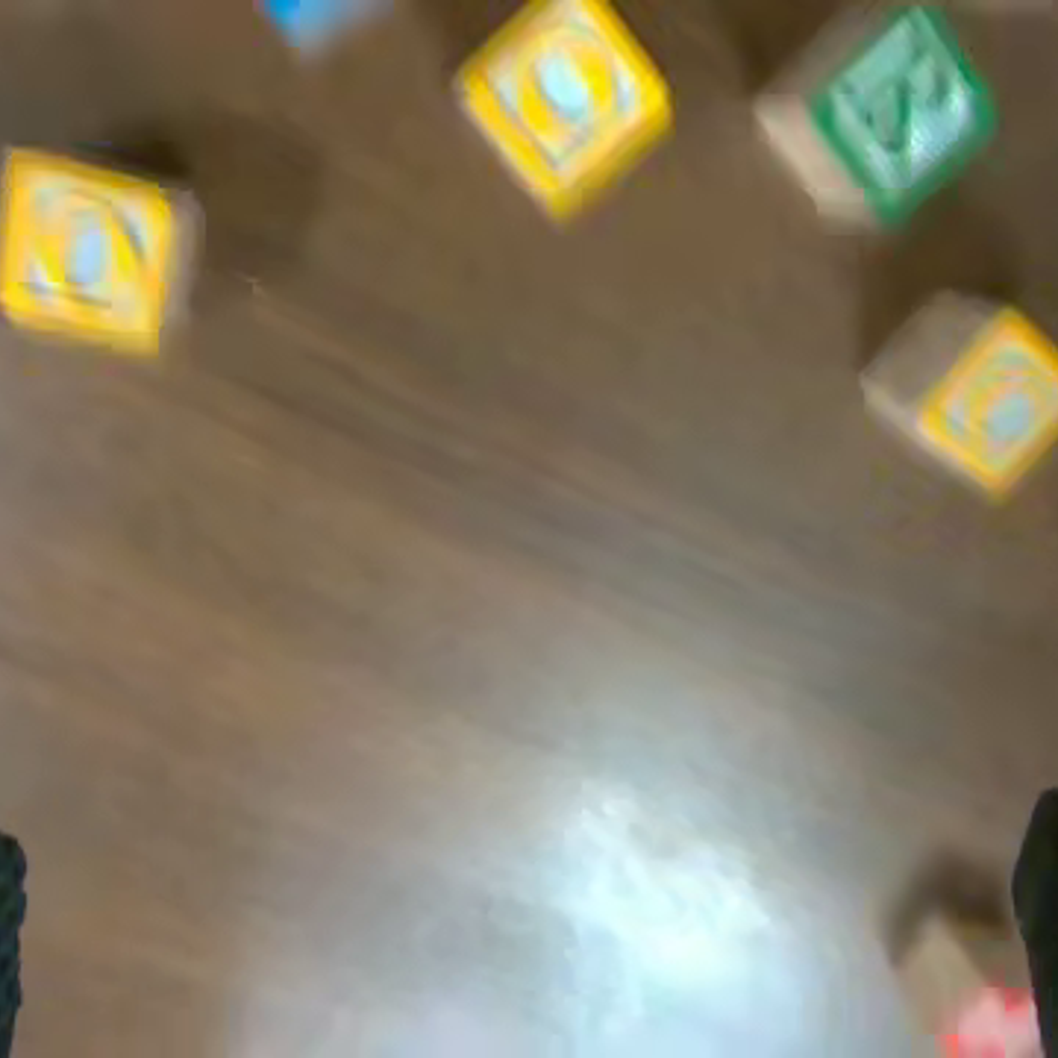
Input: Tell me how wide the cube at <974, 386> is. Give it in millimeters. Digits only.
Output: 43
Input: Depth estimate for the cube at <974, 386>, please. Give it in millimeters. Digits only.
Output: 212
